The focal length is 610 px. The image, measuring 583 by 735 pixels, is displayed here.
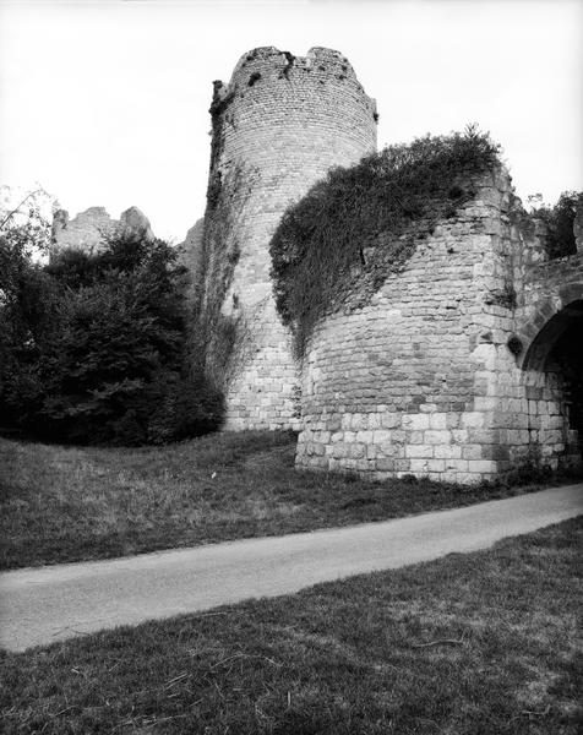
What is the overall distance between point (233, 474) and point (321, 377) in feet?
9.28

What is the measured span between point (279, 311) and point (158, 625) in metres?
15.1

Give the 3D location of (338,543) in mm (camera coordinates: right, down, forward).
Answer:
(580, 2162, 7484)

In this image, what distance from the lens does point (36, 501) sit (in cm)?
985

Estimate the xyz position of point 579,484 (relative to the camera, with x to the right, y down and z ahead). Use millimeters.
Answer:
(5196, 2107, 10961)

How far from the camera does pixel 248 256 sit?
20422 mm

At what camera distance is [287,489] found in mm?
11273

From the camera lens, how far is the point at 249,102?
21406mm

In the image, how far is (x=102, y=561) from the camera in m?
7.02

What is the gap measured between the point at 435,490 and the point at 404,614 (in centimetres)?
593

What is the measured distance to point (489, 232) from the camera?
11.5 meters

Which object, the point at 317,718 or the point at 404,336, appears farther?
the point at 404,336

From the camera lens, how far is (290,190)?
20.4 m

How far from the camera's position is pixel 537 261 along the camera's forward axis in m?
11.5

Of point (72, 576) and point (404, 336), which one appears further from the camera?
point (404, 336)

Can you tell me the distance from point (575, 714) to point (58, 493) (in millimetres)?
9247

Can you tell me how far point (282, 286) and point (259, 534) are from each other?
35.9 ft

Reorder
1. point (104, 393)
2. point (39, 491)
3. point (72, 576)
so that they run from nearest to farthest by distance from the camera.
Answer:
1. point (72, 576)
2. point (39, 491)
3. point (104, 393)

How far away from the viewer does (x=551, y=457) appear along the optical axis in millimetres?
11773

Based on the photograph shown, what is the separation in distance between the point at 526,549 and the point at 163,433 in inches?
574

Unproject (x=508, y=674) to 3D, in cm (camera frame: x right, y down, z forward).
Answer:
(130, 184, 364)

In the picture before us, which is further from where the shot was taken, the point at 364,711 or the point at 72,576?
the point at 72,576

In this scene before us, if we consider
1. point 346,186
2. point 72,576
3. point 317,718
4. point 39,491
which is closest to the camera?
point 317,718
